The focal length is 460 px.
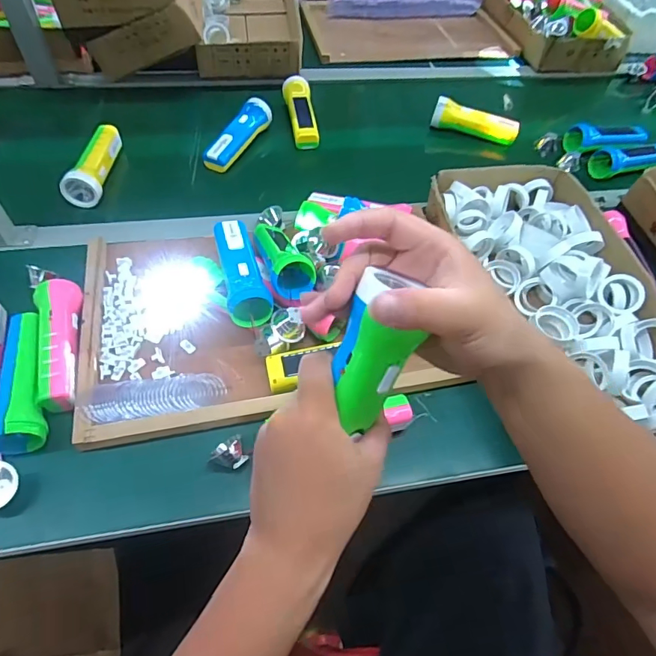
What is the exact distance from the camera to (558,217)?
0.64m

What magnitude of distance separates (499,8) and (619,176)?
604mm

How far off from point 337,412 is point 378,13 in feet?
3.90

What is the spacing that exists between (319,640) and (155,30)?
1169 mm

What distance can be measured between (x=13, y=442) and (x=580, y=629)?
657 millimetres

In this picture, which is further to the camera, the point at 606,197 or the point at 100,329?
the point at 606,197

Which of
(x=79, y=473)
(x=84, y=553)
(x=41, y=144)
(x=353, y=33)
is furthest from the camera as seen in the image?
(x=353, y=33)

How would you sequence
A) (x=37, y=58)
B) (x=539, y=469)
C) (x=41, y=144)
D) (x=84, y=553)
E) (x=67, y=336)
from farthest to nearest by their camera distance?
(x=41, y=144) → (x=37, y=58) → (x=84, y=553) → (x=67, y=336) → (x=539, y=469)

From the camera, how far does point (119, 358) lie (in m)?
0.54

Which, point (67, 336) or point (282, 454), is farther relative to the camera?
point (67, 336)

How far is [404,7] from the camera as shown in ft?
3.68

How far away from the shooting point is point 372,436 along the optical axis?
304 mm

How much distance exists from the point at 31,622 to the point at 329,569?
0.74m

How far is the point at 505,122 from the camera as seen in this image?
84.4 centimetres

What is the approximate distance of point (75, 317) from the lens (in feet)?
1.79

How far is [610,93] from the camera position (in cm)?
111.0

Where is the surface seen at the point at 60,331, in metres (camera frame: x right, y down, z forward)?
(-0.302, 0.004, 0.517)

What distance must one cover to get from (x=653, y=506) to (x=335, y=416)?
220 mm

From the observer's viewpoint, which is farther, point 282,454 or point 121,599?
point 121,599

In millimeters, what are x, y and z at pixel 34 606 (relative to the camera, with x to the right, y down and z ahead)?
(-468, 446, 731)

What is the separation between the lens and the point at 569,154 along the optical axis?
838 millimetres

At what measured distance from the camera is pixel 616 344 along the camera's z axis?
545 mm

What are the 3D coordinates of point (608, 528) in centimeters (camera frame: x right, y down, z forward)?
(19.7, 14.1, 32.2)
